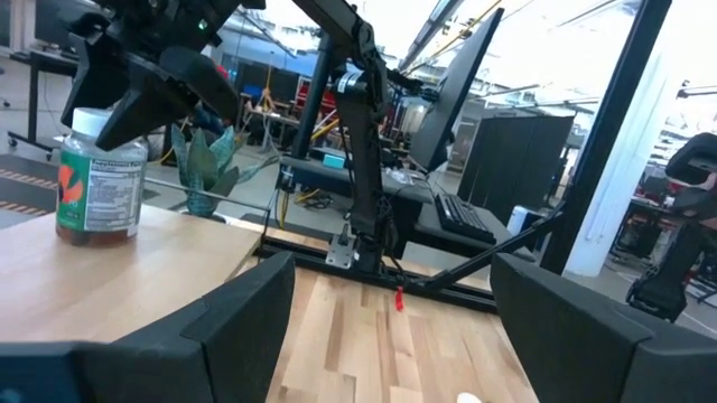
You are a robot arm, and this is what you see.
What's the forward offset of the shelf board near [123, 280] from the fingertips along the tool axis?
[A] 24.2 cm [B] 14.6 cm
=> B
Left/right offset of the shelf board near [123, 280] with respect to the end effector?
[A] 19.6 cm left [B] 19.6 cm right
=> A
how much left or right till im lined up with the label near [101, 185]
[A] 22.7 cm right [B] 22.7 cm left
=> B
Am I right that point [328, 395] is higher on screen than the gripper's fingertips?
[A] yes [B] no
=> B
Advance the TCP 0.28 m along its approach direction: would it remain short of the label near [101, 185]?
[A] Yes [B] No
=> B
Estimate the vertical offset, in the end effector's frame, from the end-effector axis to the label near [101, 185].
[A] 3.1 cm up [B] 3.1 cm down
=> B
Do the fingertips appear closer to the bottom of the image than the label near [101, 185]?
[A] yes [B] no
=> A
